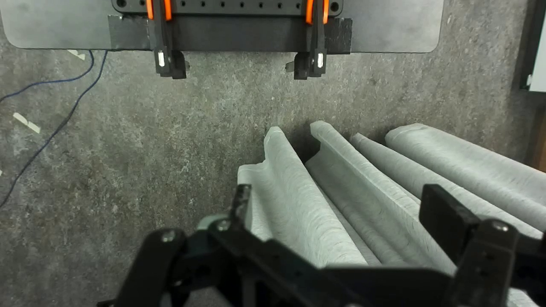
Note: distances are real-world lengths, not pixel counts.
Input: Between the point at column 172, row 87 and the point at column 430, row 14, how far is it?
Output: ~109 cm
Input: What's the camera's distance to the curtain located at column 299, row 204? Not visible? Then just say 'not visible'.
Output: ~75 cm
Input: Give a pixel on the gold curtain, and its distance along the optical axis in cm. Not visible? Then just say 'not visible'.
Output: not visible
